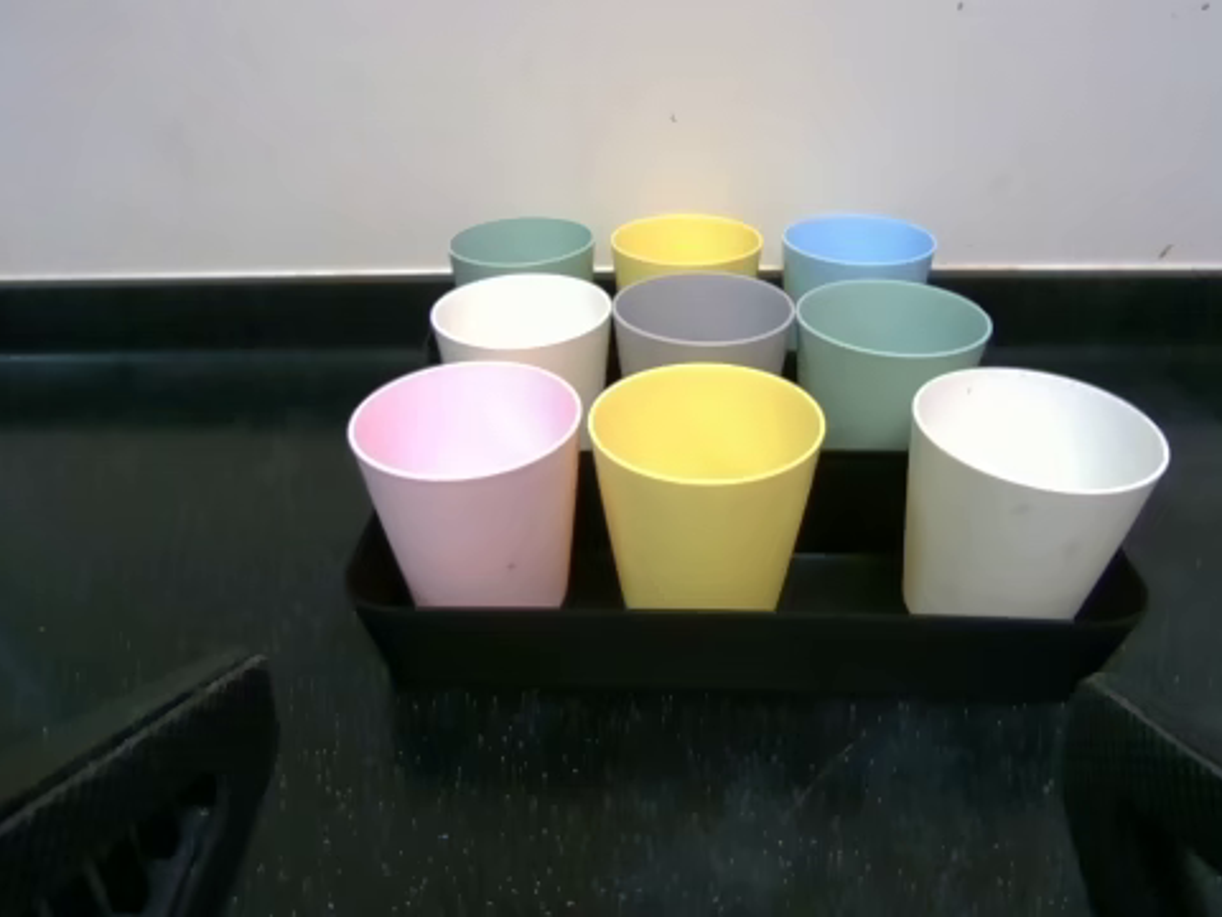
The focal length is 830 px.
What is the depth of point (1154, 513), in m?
0.363
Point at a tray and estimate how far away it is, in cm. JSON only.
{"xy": [841, 645], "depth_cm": 26.5}
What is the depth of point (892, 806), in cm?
24.8
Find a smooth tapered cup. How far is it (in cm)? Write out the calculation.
Location: (1034, 457)
Edges: (1029, 617), (1043, 373)
Span in pixels = √((1043 - 1029)² + (617 - 373)²) = 244 px
True span ≈ 8.2 cm
Depth = focal length × true span / span in pixels = 830 × 8.2 / 244 = 27.9 cm
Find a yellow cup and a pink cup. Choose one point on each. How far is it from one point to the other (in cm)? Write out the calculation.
Yellow cup: at (706, 429), depth ≈ 30.2 cm
Pink cup: at (464, 444), depth ≈ 30.1 cm
Offset in the image plane ≈ 8.8 cm
Depth offset = 30.2 - 30.1 = 0.1 cm
Distance = √(offset in the image plane² + depth offset²) = √(8.8² + 0.1²) = 8.8 cm
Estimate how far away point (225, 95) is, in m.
0.437
